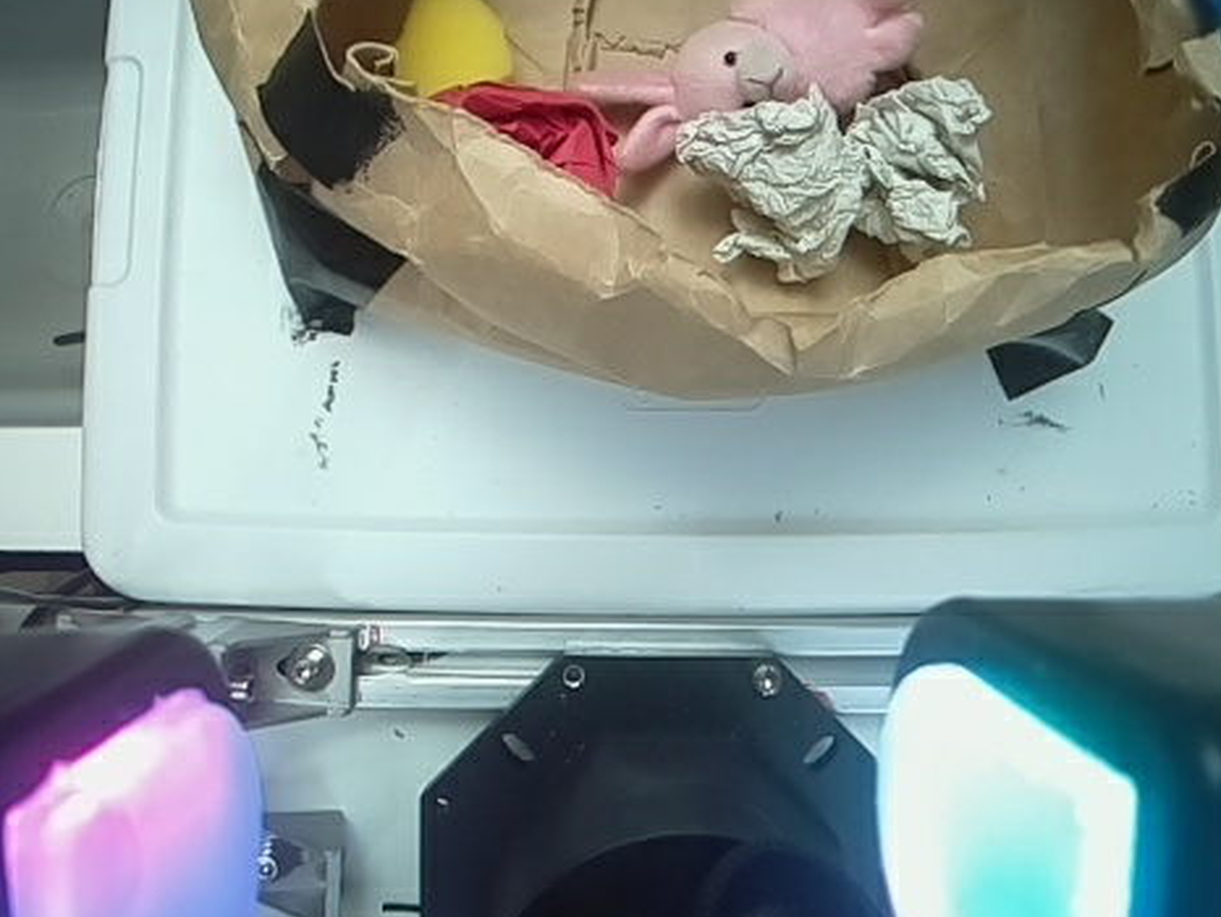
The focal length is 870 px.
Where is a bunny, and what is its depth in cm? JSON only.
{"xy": [826, 35], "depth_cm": 26.4}
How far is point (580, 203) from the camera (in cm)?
17.2
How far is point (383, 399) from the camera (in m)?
0.297
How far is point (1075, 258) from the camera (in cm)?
16.7
